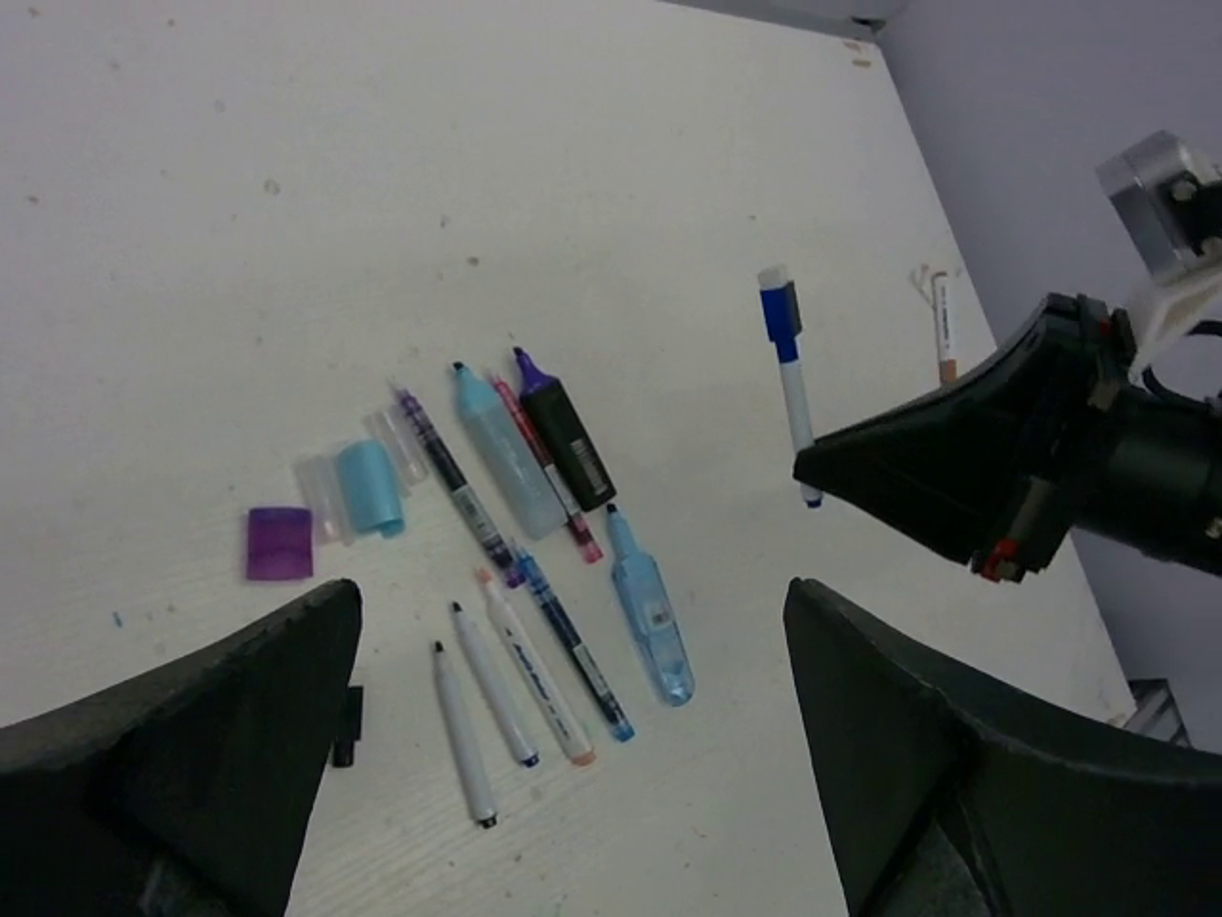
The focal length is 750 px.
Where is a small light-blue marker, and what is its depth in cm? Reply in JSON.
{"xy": [634, 574], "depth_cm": 41.3}
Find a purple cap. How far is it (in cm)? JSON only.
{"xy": [277, 533], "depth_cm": 31.7}
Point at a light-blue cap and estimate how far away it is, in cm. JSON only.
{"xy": [363, 467], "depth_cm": 33.9}
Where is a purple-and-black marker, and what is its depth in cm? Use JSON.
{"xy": [451, 476], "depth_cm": 37.2}
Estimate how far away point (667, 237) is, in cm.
51.0
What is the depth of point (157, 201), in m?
0.336
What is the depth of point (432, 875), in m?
0.327
